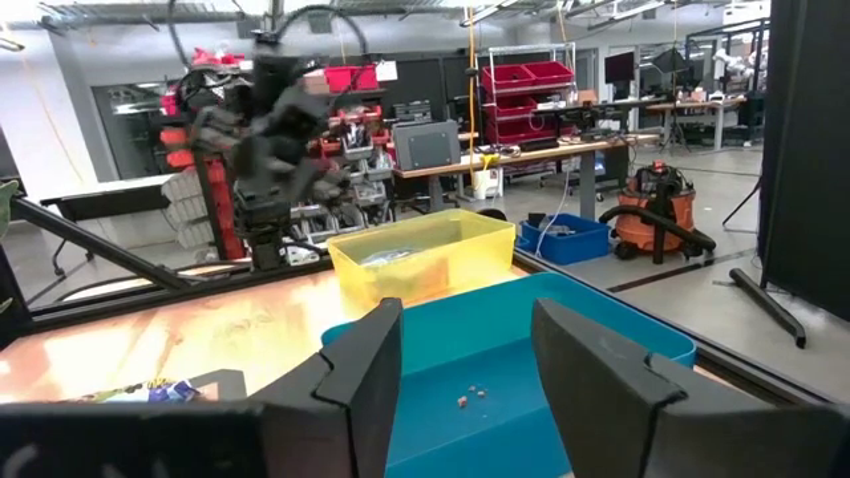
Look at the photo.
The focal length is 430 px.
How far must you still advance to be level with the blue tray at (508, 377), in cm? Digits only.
23.8
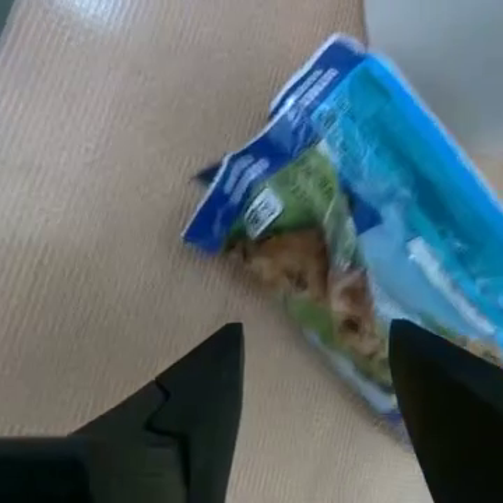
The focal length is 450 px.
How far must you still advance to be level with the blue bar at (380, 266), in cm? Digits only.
2.5
